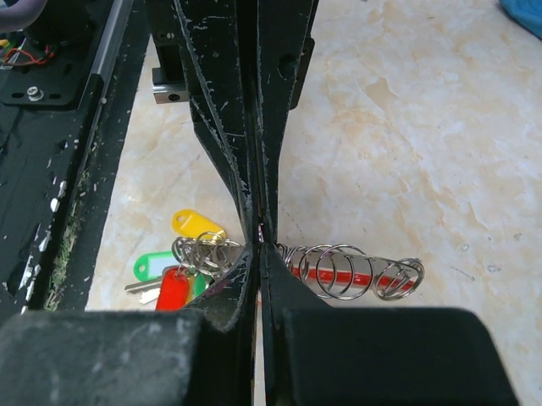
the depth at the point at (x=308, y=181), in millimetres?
Looks like 286 millimetres.
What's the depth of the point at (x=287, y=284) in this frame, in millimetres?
The point at (x=287, y=284) sits about 97 millimetres away.
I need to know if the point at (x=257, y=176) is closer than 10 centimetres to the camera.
Nope
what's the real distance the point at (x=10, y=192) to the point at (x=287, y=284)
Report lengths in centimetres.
Roughly 28.9 centimetres.
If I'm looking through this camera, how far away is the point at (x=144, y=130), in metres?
Looks like 0.307 metres.
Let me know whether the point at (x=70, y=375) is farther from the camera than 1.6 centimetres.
Yep
